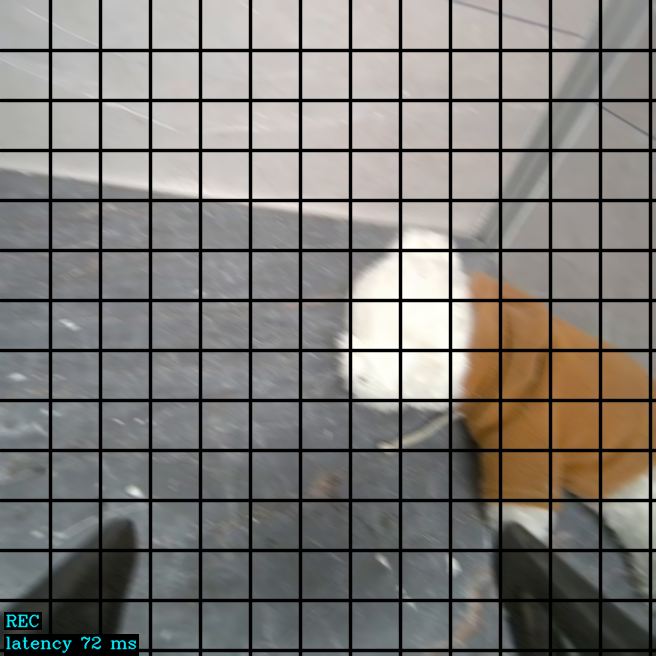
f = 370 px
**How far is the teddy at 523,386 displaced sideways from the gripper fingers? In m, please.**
Right by 0.140 m.

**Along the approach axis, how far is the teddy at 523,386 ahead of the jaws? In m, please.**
0.138 m.

